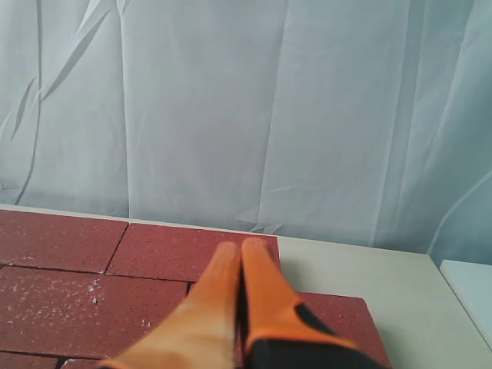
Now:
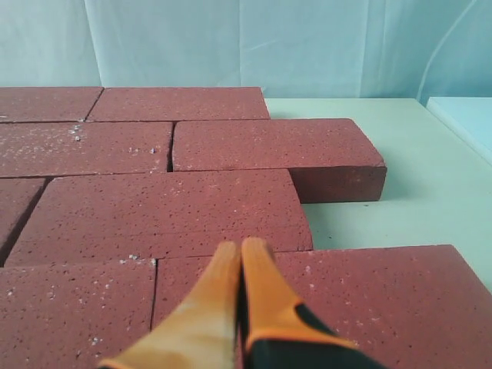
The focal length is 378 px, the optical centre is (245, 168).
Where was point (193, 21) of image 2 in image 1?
[221, 162]
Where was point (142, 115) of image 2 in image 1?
[160, 269]
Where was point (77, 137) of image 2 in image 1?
[95, 298]
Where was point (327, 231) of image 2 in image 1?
out of view
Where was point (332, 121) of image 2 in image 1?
[344, 300]
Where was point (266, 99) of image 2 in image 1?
[281, 237]
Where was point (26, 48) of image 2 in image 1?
[62, 167]
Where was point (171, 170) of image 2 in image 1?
hidden
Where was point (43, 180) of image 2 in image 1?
[57, 360]
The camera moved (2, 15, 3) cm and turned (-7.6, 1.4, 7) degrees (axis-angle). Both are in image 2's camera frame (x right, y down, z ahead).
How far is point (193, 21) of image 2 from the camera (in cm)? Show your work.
Same point in image 1: (221, 162)
Lens distortion: small
Without the rotation = (221, 162) rotated by (7.6, -1.4, -7) degrees = (208, 115)
Disparity in y = 115 - 21 = 94 px
Pixels from centre = 115 - 168 = -53 px
Depth = (focal length * move down - pixels from centre * move ahead) / disparity = (378 * 15 - (-53) * 3) / 94 = (5670 - (-159)) / 94 = 5829 / 94 = 62.0 cm
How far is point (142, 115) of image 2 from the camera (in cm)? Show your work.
Same point in image 1: (160, 269)
Lens distortion: small
Without the rotation = (160, 269) rotated by (7.6, -1.4, -7) degrees = (162, 227)
Disparity in y = 227 - 115 = 112 px
Pixels from centre = 227 - 168 = 59 px
Depth = (focal length * move down - pixels from centre * move ahead) / disparity = (378 * 15 - 59 * 3) / 112 = (5670 - 177) / 112 = 5493 / 112 = 49.0 cm
